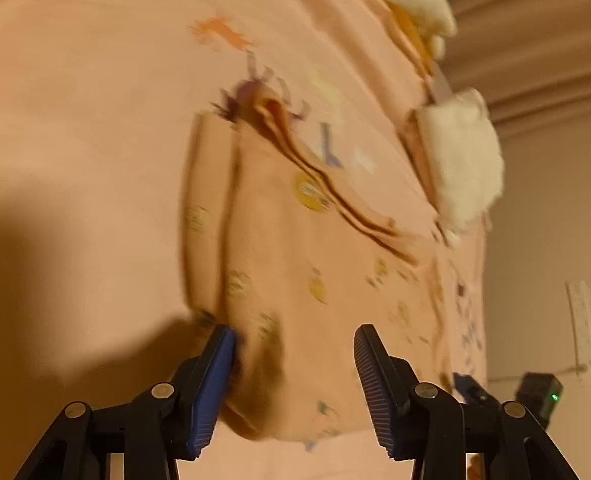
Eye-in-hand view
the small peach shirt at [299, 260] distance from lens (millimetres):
186
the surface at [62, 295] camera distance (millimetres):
89
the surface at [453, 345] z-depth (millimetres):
444
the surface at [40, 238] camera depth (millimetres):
87
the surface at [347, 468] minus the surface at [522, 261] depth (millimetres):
-966
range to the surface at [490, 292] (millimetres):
1195
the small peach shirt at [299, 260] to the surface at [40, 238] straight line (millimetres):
139
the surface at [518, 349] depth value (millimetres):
1041
